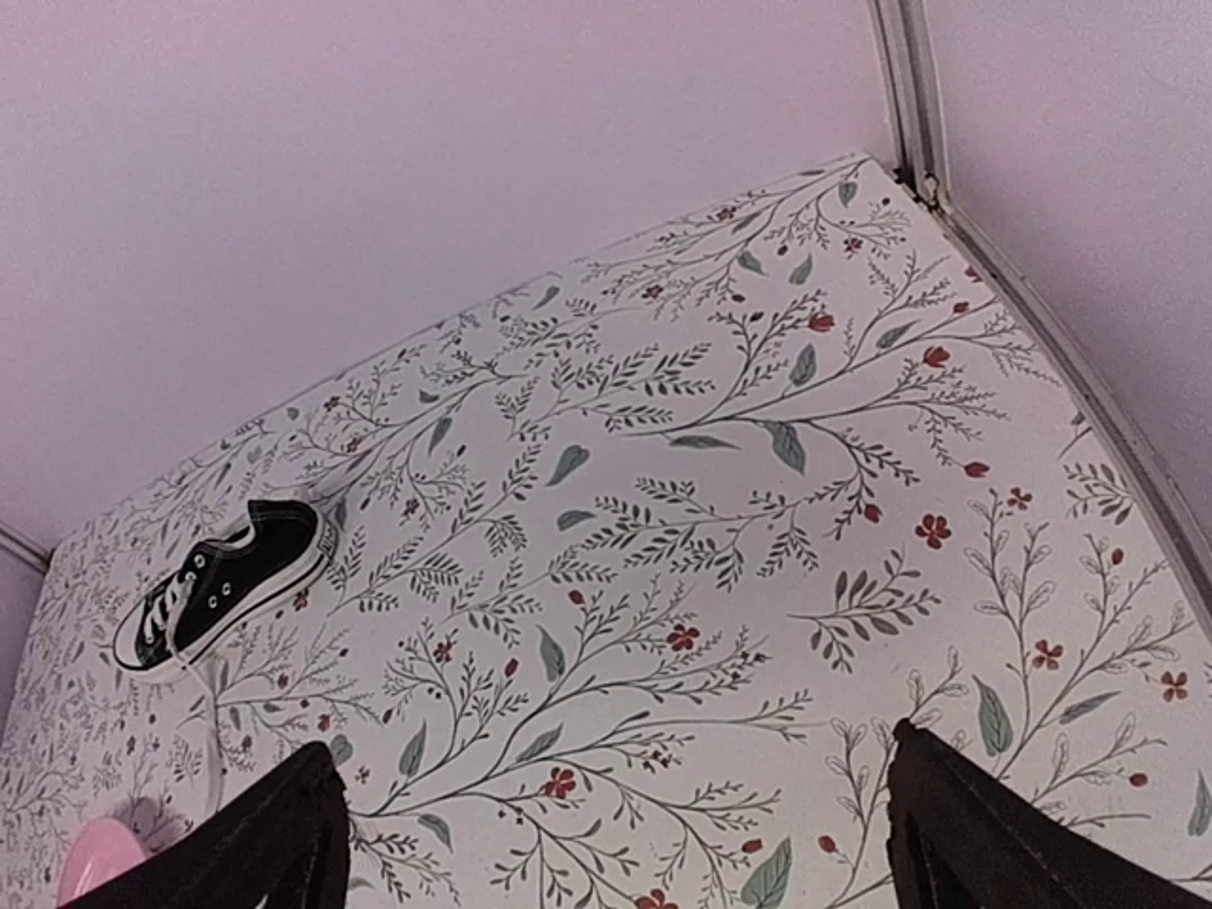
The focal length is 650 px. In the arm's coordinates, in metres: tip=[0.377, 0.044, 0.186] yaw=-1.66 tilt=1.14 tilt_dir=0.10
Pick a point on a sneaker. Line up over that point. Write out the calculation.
Sneaker: pixel (250, 569)
Going straight down, the gripper lands at: (788, 829)
Gap right in the image: about -0.330 m
Gap up in the image: about 0.170 m
Image right, in the arm's axes = (cos(yaw), sin(yaw)) = (cos(-1.66), sin(-1.66)) = (-0.089, -0.996)
Image up, in the arm's axes = (-sin(yaw), cos(yaw)) = (0.996, -0.089)
Move = gap right * image right + gap up * image up = -0.330 * (-0.089, -0.996) + 0.170 * (0.996, -0.089) = (0.199, 0.314) m
New position = tip + move = (0.377, 0.044) + (0.199, 0.314) = (0.576, 0.358) m
Length of the move = sqrt(0.199^2 + 0.314^2) = 0.372 m
Lined up already (within 0.02 m)? 0.372 >= 0.02, so no
